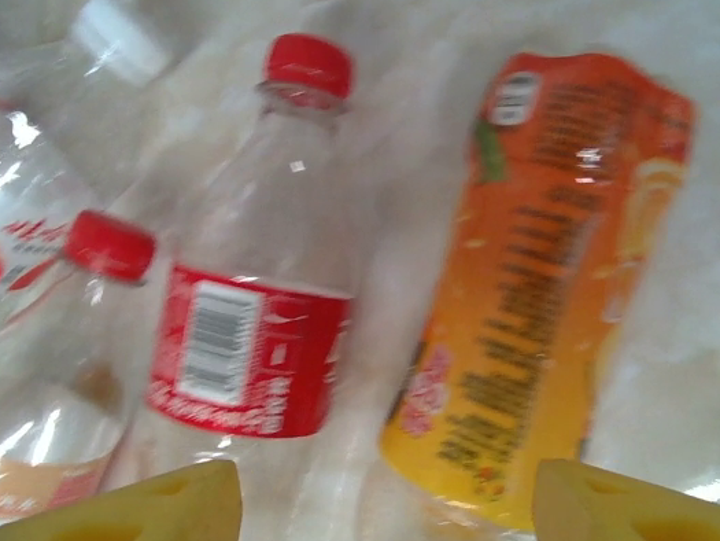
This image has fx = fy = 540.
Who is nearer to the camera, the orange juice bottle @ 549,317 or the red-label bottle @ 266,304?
The orange juice bottle.
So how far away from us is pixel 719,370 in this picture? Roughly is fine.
18 cm.
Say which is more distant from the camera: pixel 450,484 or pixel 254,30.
Pixel 254,30.
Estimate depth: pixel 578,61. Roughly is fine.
14 cm.
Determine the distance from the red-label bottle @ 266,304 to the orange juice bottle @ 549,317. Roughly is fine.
8 cm.
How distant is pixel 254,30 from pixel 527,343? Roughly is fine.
17 cm.
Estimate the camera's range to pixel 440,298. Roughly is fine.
16 cm.
